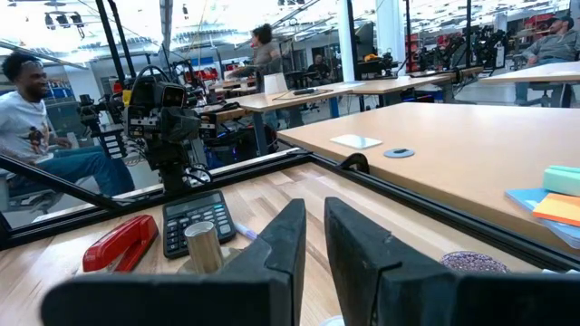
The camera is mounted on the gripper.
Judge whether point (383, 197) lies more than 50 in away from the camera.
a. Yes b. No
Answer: b.
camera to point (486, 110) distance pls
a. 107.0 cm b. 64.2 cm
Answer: a.
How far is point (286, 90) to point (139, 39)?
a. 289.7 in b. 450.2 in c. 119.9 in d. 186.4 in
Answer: c.
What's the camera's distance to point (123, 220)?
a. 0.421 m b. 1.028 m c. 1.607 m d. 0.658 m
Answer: d.
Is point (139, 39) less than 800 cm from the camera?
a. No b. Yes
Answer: b.
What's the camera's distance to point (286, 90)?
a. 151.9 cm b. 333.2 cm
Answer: b.
